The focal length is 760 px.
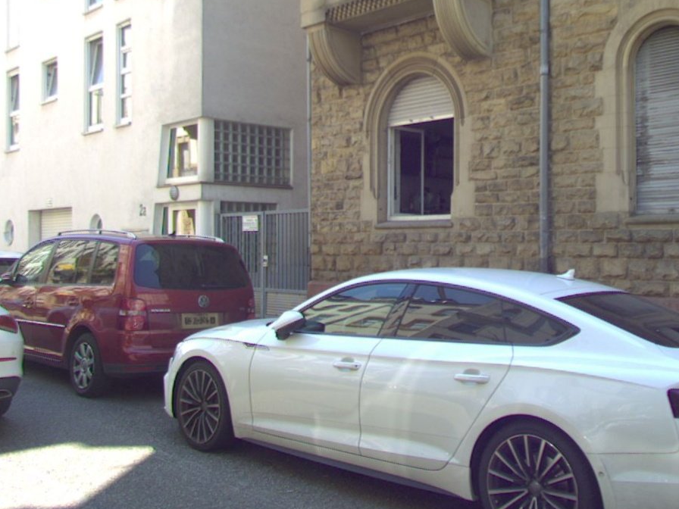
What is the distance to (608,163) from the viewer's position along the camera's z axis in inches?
328

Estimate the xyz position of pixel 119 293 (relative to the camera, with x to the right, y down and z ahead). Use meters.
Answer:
(-2.05, 0.35, 7.34)

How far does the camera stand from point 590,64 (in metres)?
8.41

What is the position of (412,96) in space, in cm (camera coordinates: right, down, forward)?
(108, -222, 1080)

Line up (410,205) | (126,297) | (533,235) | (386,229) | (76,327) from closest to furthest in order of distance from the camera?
(126,297)
(76,327)
(533,235)
(386,229)
(410,205)

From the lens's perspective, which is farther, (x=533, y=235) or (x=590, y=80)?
(x=533, y=235)

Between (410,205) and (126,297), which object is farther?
(410,205)

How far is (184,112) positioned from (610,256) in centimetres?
927

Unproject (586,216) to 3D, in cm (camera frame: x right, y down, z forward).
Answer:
(288, -43, 855)

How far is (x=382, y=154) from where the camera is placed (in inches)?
440

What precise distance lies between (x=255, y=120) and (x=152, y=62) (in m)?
2.52

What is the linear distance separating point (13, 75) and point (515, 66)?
55.3ft

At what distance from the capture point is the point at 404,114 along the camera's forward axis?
35.9ft

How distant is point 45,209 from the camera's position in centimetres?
1997

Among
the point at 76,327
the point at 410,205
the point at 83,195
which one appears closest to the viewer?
the point at 76,327

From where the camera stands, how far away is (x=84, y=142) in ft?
59.5

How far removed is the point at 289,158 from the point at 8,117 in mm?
10387

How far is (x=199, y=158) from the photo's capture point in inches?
682

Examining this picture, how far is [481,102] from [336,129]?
9.26ft

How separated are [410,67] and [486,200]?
2279 mm

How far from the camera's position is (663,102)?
316 inches

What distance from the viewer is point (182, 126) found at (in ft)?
50.2

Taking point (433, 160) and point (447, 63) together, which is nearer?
point (447, 63)
